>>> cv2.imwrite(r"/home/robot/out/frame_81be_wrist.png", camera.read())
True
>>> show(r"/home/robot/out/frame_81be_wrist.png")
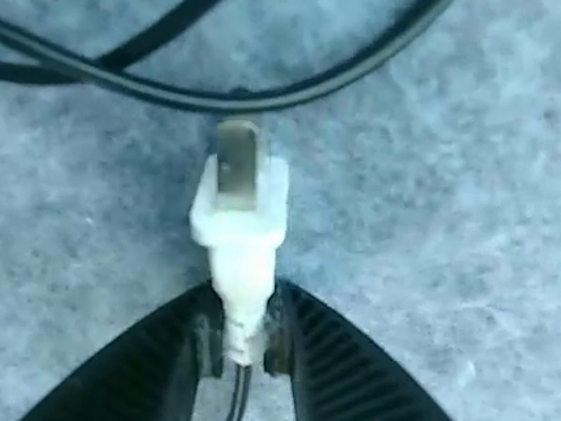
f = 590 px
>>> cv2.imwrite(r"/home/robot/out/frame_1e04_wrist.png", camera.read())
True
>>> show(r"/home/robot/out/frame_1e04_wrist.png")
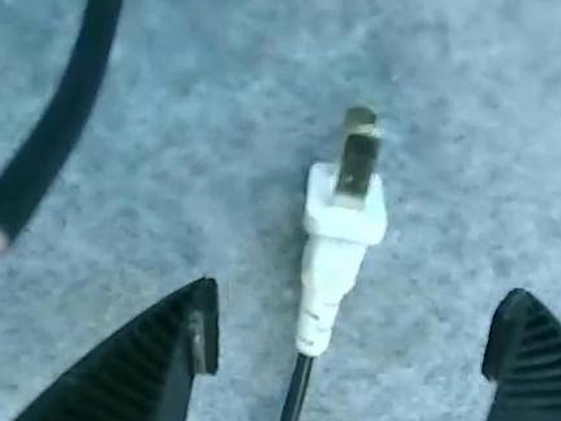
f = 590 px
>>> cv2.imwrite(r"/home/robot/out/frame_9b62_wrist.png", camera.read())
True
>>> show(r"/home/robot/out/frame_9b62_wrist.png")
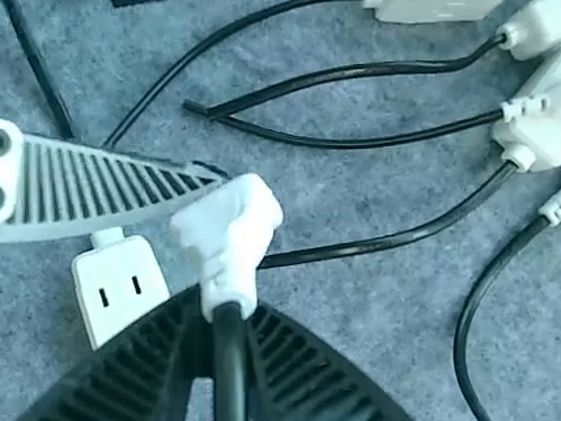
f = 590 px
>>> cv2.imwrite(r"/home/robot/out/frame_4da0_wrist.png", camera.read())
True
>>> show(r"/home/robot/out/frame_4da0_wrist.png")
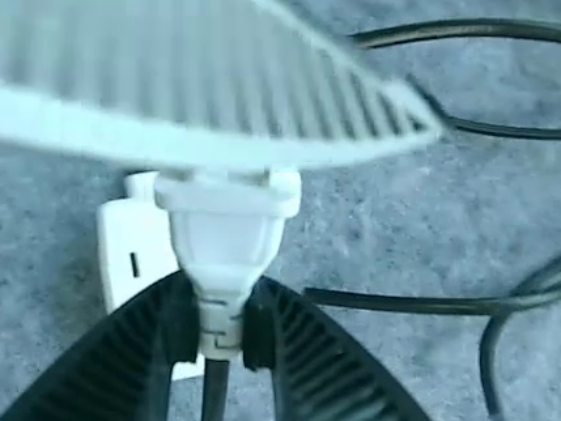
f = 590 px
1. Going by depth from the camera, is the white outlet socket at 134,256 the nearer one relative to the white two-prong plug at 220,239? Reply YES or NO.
NO
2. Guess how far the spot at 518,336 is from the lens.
Measured from the camera, the spot at 518,336 is 0.191 m away.
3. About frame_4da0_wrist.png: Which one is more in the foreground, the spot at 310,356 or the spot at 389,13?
The nearer to the camera, of the spot at 310,356 and the spot at 389,13, is the spot at 310,356.
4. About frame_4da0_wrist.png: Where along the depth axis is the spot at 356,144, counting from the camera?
The range from the camera to the spot at 356,144 is 0.067 m.
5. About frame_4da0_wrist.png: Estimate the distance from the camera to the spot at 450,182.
Judging by eye, the spot at 450,182 is 0.187 m from the camera.
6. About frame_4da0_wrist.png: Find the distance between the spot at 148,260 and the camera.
In camera coordinates, the spot at 148,260 has a depth of 0.154 m.
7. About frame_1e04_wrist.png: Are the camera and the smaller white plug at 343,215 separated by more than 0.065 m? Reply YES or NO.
YES
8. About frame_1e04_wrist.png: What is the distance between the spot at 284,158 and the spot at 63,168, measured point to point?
Taking depth into account, the spot at 284,158 and the spot at 63,168 are 0.044 m apart.
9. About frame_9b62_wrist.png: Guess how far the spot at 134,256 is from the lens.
The camera sees the spot at 134,256 at a depth of 0.207 m.
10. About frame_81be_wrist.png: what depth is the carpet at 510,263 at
The carpet at 510,263 lies at roughly 0.127 m from the camera.
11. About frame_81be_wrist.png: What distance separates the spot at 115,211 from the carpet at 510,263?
The 3D distance between the spot at 115,211 and the carpet at 510,263 comes to 0.084 m.
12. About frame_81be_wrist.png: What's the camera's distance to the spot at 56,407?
The spot at 56,407 sits 0.090 m from the camera.
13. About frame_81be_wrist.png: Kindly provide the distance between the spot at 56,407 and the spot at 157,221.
The actual distance between the spot at 56,407 and the spot at 157,221 is close to 0.044 m.
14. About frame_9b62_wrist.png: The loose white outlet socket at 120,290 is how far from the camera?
The camera's distance to the loose white outlet socket at 120,290 comes out to 0.205 m.
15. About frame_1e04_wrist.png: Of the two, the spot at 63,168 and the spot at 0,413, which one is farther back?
Of the two, the spot at 63,168 and the spot at 0,413, the farther is the spot at 0,413.
